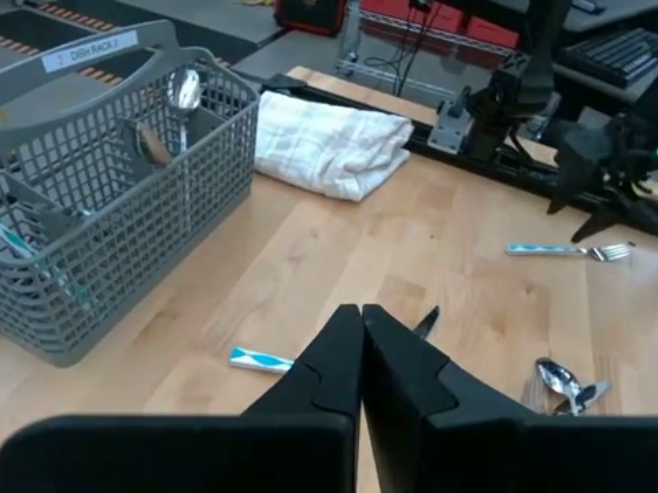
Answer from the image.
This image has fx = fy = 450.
**Please tell me the depth of point (559, 21) as seen from the camera.**
57.5cm.

**i need the depth for point (437, 267)**
53.5cm.

**Point (554, 408) nearer to the lens than point (496, 214)? Yes or no?**
Yes.

**how far past point (135, 280) is point (332, 148), depth-wise**
21.3cm.

**Can you measure point (496, 214) to point (559, 21)?**
25.9cm.

**Please report the distance between the lens and point (634, 155).**
46.6cm.

**Kindly provide the distance between point (332, 148) and point (437, 267).**
22.1cm.

**how far point (135, 280) from point (554, 408)**
41.1cm.

